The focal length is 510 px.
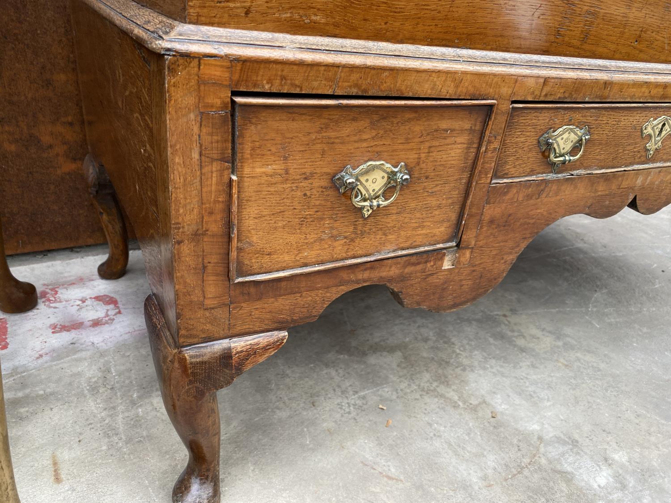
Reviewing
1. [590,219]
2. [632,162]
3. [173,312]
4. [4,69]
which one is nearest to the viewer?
[173,312]

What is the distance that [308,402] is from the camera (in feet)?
3.94

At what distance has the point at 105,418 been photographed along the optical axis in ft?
3.63

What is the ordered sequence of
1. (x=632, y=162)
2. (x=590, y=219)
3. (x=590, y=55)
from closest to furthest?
(x=590, y=55) → (x=632, y=162) → (x=590, y=219)

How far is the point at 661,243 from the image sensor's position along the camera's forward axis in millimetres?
2221

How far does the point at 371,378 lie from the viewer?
1.30m

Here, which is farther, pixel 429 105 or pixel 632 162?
pixel 632 162

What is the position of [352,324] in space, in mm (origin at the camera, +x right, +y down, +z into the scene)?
(51, 217, 1511)

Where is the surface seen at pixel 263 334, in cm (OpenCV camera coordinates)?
(-12, 13, 82)

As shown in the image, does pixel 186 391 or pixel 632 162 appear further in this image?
pixel 632 162

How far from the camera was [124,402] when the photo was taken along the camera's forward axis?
3.78 feet

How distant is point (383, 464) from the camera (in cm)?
106

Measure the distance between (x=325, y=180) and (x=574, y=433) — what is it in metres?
0.90

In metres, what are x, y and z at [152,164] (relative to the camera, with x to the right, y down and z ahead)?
(-0.25, -0.12, 0.71)

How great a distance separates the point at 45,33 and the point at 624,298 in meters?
1.99

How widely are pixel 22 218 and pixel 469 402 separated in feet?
4.59

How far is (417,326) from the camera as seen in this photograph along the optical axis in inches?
60.2

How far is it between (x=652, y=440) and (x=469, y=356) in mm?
460

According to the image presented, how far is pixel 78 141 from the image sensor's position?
1503mm

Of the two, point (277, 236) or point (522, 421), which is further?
point (522, 421)

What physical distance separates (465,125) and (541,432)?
78cm

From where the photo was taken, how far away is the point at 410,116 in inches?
30.1

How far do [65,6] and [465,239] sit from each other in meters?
1.20
